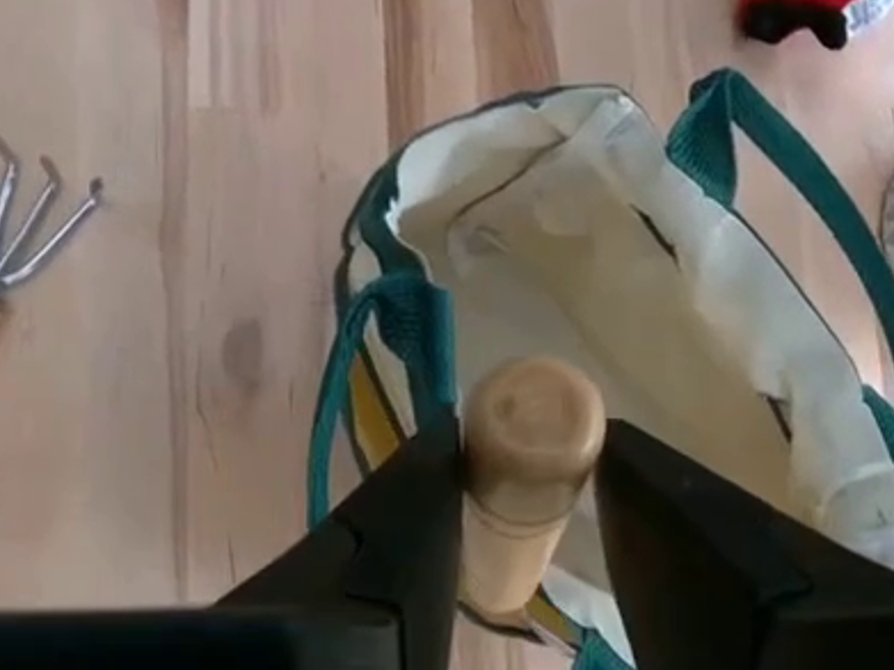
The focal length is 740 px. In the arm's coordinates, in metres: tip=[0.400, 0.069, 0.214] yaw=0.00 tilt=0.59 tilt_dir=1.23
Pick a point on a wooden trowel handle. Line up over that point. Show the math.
Wooden trowel handle: pixel (529, 437)
Where the gripper would land: (541, 444)
Error right in the picture ≈ -0.008 m
Error up in the picture ≈ 0.001 m
Picture right, in the arm's axes = (cos(yaw), sin(yaw)) = (cos(0.00), sin(0.00)) = (1.000, 0.000)
Picture up, in the arm's axes = (-sin(yaw), cos(yaw)) = (0.000, 1.000)
Move = error right · picture right + error up · picture up = -0.008 · (1.000, 0.000) + 0.001 · (0.000, 1.000) = (-0.008, 0.001) m
Goal = tip + move = (0.400, 0.069) + (-0.008, 0.001) = (0.392, 0.070) m
Distance to move = √((-0.008)² + 0.001²) = 0.008 m
Already lined up (within 0.02 m)? 0.008 < 0.02, so yes
